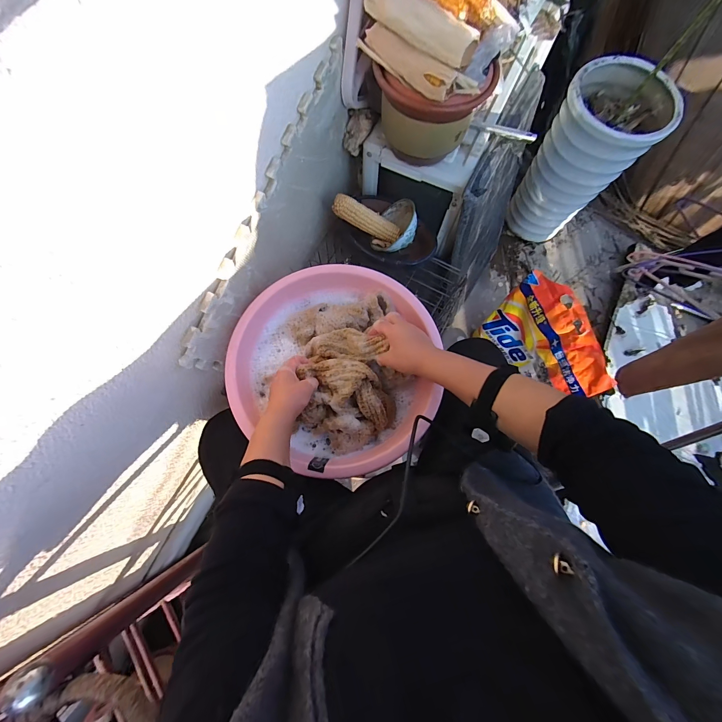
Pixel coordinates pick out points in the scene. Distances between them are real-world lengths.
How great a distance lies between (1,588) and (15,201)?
0.459 m

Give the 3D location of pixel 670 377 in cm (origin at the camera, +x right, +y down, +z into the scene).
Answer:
(67.4, 3.7, 69.8)

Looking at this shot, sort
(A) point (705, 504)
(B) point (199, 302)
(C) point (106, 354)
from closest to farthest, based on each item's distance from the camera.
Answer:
1. (A) point (705, 504)
2. (C) point (106, 354)
3. (B) point (199, 302)

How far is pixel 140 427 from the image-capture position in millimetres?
507

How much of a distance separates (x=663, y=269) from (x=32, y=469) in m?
1.149

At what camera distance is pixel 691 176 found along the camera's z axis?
1038mm

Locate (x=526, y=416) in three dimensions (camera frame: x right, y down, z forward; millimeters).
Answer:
(181, 61, 351)

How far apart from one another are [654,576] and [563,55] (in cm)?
155.6

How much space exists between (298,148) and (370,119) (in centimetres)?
21.2

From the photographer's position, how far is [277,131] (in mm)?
495

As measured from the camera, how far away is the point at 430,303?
98.0cm

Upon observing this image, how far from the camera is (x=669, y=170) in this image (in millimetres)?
1069

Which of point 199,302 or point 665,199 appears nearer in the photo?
point 199,302

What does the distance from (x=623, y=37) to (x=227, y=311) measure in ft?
4.813

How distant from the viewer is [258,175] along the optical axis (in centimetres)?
49.6

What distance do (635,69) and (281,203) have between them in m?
1.014

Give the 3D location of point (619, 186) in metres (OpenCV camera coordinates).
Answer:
(0.955, -0.643, 1.183)

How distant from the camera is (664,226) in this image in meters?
1.161

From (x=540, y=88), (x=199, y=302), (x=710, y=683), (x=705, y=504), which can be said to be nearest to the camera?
(x=710, y=683)

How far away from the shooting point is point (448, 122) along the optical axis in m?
0.522

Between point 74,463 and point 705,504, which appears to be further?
point 74,463

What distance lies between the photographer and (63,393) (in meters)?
0.354

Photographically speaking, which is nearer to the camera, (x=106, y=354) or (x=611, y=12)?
(x=106, y=354)
